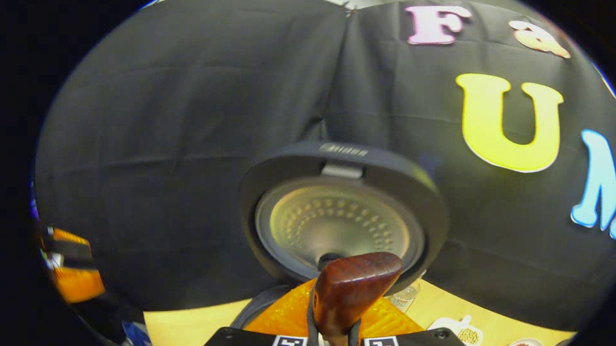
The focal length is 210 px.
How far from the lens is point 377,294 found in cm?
6.8

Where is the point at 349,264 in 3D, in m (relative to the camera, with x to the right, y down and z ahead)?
(0.017, 0.043, 0.077)

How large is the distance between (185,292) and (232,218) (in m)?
0.571

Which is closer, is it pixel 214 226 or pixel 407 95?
pixel 407 95

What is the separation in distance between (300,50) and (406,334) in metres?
1.222

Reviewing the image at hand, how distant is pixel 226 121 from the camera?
831 mm

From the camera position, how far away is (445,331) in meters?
0.047

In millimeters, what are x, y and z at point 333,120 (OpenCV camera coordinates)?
(120, -302, 1003)

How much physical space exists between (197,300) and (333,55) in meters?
1.722

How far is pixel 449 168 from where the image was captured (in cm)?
55.7

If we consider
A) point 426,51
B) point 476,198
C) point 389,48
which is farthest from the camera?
point 389,48

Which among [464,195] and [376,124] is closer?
[464,195]

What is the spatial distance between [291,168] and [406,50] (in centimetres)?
91.0

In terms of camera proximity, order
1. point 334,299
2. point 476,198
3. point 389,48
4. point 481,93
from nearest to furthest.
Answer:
point 334,299
point 481,93
point 476,198
point 389,48

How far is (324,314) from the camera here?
0.070 metres

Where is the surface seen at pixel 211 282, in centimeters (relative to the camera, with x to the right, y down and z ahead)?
(-54.5, 63.1, 86.7)

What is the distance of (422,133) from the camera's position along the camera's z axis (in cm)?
65.1

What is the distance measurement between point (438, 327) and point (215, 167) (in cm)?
100.2

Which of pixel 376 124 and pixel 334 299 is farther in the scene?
pixel 376 124

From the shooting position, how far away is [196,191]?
80.8 cm

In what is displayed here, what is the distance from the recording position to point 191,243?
807mm

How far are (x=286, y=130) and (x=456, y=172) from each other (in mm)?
782

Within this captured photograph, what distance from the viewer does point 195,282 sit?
81.3cm
